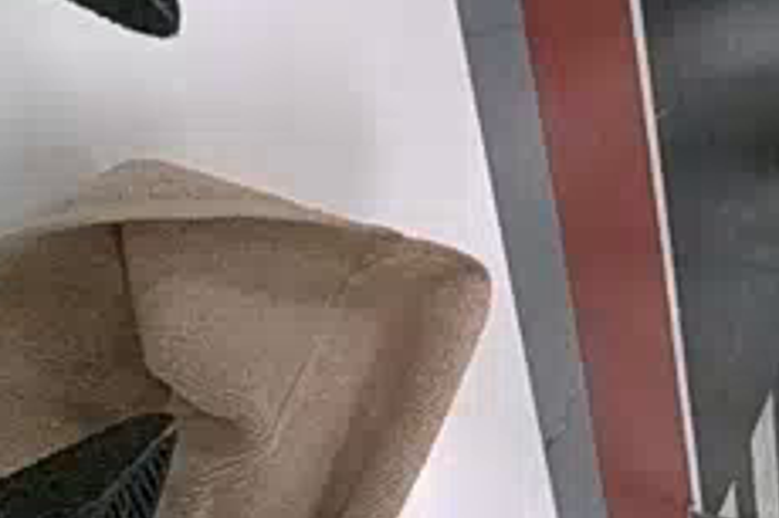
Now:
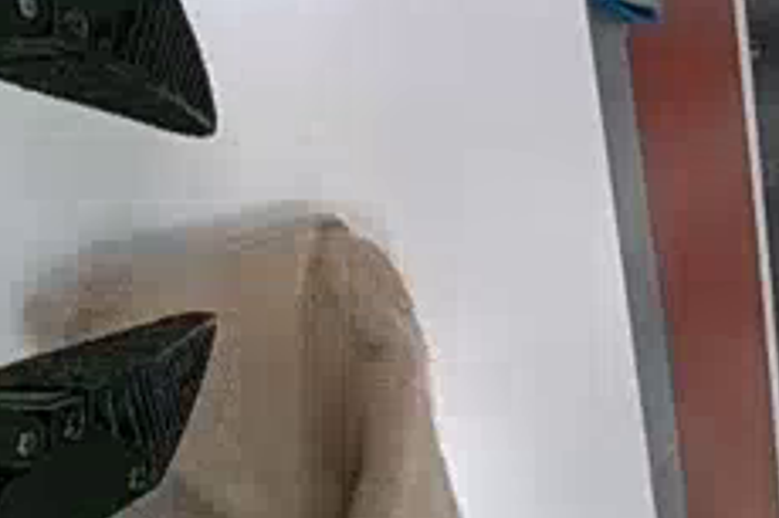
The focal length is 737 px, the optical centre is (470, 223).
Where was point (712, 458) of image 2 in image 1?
[617, 381]
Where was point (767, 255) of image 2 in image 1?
[661, 186]
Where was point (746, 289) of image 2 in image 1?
[643, 219]
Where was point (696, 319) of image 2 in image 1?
[595, 250]
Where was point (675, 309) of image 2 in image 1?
[575, 241]
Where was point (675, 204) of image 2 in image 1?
[571, 139]
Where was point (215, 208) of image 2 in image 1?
[25, 101]
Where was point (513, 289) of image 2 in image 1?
[372, 192]
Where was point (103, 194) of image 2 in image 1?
out of view
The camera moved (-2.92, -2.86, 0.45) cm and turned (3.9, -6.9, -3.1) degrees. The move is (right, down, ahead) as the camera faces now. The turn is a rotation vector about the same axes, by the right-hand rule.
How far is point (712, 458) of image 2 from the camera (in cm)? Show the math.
In image 1: (617, 381)
Lens distortion: small
Corrected for the turn = (617, 381) rotated by (-3.9, 6.9, 3.1) degrees = (705, 451)
Disparity in x = 705 - 712 = -7 px, too small to triangulate
Depth ≈ 255.3 cm
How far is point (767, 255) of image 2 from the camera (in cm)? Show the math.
In image 1: (661, 186)
Lens distortion: small
Corrected for the turn = (661, 186) rotated by (-3.9, 6.9, 3.1) degrees = (760, 249)
Disparity in x = 760 - 767 = -7 px, too small to triangulate
Depth ≈ 296.2 cm
